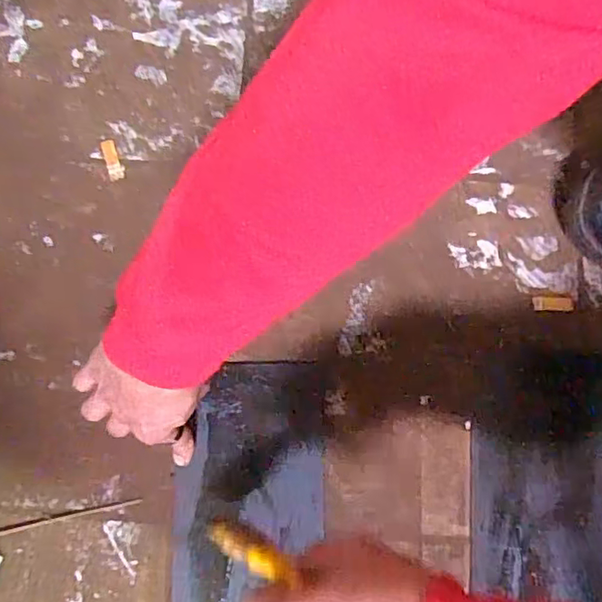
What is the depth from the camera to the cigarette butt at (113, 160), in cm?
51.2
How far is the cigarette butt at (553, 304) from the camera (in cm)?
48.4
